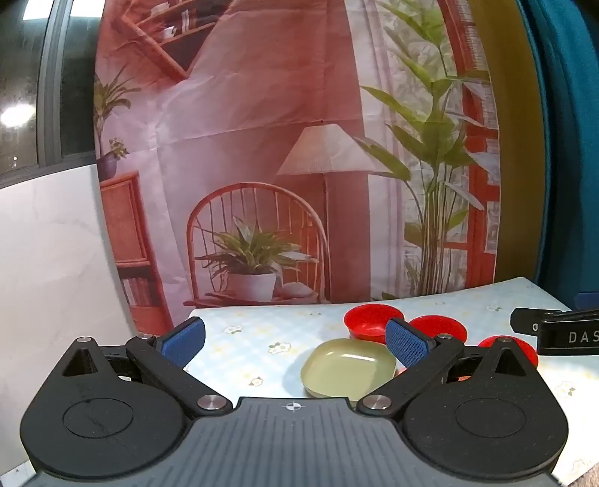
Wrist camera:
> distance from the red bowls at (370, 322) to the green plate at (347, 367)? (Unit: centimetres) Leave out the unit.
13.1
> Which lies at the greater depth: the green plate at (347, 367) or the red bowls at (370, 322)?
red bowls
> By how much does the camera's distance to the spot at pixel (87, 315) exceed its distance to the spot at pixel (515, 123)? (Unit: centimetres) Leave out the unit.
30.8
